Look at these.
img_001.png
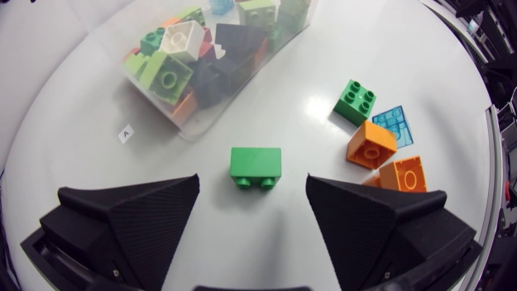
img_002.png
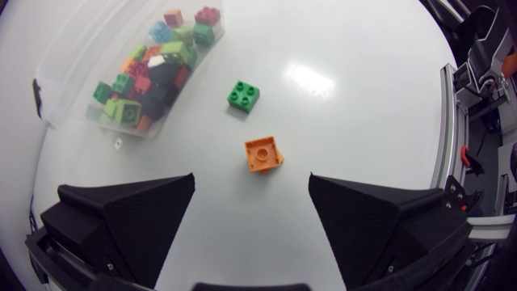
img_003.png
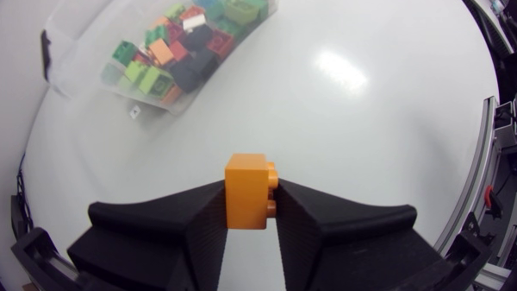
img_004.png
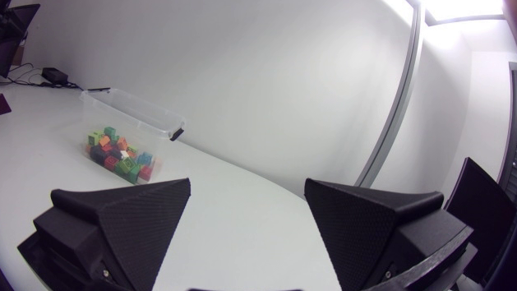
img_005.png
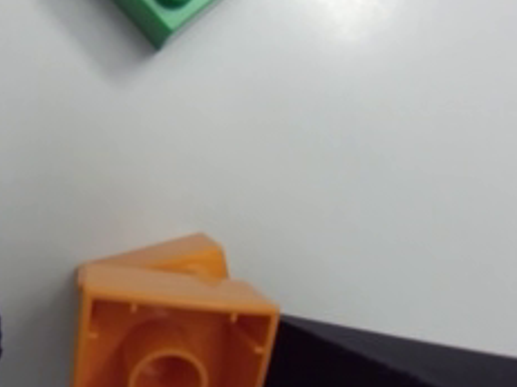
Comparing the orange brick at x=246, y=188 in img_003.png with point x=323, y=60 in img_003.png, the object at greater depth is point x=323, y=60 in img_003.png.
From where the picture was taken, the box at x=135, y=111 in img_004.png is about 48.0 centimetres away.
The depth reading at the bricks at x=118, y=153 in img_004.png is 36.1 centimetres.
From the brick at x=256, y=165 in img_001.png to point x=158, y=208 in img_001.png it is 6.3 centimetres.
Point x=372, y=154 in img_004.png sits 66.8 centimetres from the camera.
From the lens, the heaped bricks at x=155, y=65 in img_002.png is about 18.0 centimetres away.
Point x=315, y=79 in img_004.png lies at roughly 77.7 centimetres from the camera.
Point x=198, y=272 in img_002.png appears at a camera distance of 19.3 centimetres.
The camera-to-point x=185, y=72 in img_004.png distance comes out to 73.2 centimetres.
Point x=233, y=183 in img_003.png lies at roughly 8.3 centimetres from the camera.
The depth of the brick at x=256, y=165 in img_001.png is 11.3 centimetres.
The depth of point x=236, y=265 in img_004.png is 33.2 centimetres.
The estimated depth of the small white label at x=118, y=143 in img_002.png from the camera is 25.4 centimetres.
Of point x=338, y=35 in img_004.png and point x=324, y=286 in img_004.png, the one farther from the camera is point x=338, y=35 in img_004.png.
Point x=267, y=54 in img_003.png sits 23.9 centimetres from the camera.
